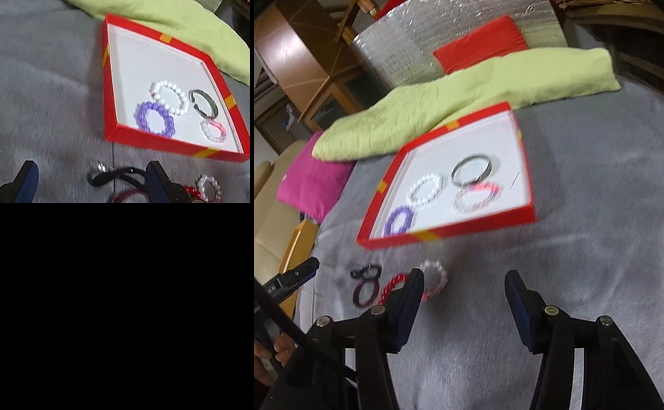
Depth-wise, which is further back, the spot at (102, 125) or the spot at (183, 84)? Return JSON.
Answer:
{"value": "spot at (183, 84)"}
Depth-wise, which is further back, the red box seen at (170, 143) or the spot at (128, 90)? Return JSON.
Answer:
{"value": "spot at (128, 90)"}
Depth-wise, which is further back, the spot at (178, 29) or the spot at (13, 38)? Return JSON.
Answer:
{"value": "spot at (178, 29)"}
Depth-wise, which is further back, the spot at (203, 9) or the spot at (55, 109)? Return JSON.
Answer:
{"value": "spot at (203, 9)"}
